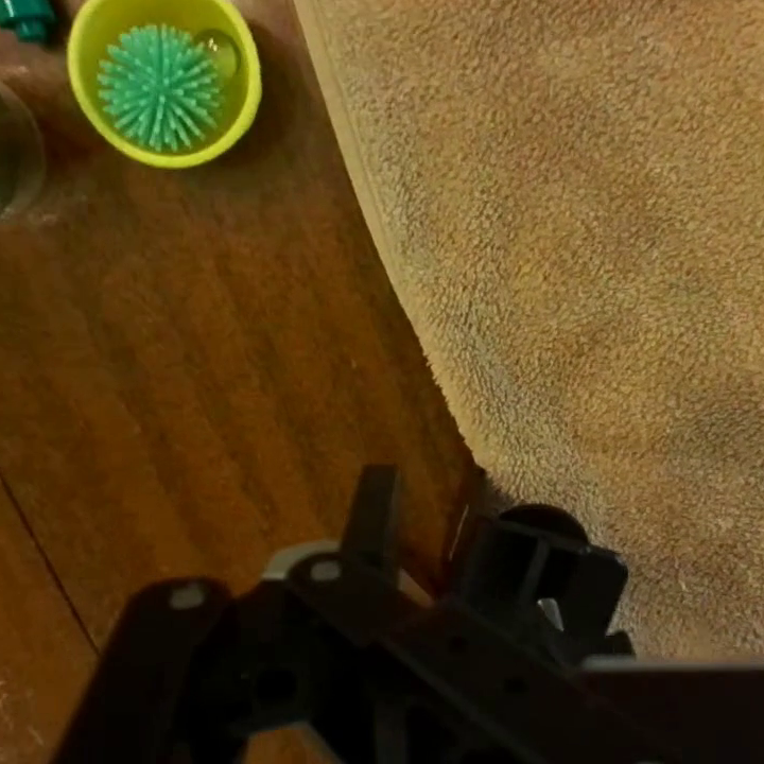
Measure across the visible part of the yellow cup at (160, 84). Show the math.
True size ≈ 6.0 cm
Endpoints: (70, 84), (262, 84)
Apparent size = 262 − 70 = 192 px
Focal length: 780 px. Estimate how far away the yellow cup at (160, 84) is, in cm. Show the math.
Distance from the camera = focal length × true size ÷ apparent size = 780 × 6.0 ÷ 192 = 24.4 cm
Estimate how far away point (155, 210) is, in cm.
28.7
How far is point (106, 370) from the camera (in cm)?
30.2
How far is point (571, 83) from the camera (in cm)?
27.3
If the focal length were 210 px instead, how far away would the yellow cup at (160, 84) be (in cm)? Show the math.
Distance from the camera = focal length × true size ÷ apparent size = 210 × 6.0 ÷ 192 = 6.6 cm
